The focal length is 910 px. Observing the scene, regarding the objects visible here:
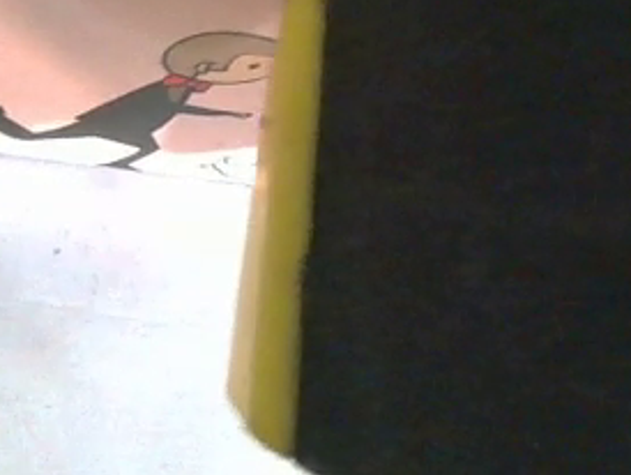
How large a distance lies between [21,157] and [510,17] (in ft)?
0.26

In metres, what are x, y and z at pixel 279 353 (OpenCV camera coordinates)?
(-0.002, 0.008, 0.061)

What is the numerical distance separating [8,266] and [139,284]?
16mm

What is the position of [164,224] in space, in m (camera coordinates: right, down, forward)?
(-0.019, -0.002, 0.123)

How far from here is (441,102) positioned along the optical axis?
51 millimetres

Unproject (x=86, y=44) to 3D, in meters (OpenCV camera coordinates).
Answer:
(-0.021, -0.018, 0.087)

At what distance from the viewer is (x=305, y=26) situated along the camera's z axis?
0.07m

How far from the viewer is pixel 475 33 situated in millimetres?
49

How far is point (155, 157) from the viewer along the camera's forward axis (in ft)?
0.39

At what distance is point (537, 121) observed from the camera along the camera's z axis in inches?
1.73

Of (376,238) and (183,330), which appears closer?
(376,238)

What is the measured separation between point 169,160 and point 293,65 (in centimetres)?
5.5

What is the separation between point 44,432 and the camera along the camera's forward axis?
0.10 metres

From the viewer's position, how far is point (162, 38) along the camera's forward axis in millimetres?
86

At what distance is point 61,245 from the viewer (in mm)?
113

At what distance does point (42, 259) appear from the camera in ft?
0.36

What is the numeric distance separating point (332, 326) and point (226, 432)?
0.07m

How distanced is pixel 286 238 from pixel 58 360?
5.4 centimetres

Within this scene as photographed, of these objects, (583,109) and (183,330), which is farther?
(183,330)

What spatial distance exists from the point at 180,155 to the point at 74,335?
0.99 inches
